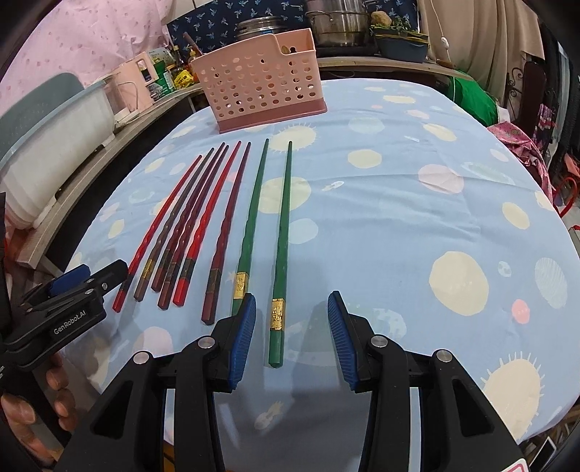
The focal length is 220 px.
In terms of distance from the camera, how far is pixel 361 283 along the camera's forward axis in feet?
0.436

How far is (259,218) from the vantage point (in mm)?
187

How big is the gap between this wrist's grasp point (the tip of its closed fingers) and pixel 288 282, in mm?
20

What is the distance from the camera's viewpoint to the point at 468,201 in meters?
0.149

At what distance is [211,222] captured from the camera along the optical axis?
19.8 centimetres

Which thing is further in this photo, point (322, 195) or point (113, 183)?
point (113, 183)

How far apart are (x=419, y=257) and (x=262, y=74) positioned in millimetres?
312

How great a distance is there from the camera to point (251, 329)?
10.6 centimetres

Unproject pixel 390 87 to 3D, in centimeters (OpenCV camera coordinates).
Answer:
(22.3, -35.2, 37.8)

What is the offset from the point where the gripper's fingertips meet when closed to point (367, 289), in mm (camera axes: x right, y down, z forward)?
(45, -9, 0)

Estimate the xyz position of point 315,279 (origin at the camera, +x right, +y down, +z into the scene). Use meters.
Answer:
(0.015, 0.023, 0.142)

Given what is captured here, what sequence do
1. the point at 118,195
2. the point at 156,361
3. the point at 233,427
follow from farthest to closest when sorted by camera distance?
the point at 118,195 → the point at 233,427 → the point at 156,361

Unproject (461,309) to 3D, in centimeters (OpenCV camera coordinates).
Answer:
(10.4, 4.0, 10.4)

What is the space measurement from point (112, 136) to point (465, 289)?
0.754m

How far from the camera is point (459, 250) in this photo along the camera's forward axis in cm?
12.7

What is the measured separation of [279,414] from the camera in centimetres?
9.4

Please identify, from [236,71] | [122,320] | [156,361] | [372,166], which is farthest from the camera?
[236,71]

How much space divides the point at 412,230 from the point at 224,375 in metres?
0.149

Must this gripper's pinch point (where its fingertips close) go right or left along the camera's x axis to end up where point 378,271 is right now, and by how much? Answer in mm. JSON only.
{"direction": "right", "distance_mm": 54}

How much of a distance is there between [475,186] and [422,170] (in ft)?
0.192

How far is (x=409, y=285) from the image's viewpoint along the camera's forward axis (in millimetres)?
124

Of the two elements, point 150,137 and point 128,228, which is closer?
point 128,228

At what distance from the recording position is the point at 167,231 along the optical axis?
205mm

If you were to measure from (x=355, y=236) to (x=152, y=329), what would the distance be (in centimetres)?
16.9

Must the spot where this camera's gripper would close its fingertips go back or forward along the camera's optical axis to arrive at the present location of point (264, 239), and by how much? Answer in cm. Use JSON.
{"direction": "forward", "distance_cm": 4.3}

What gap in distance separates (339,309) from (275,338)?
0.042 metres

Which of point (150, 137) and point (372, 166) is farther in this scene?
point (150, 137)
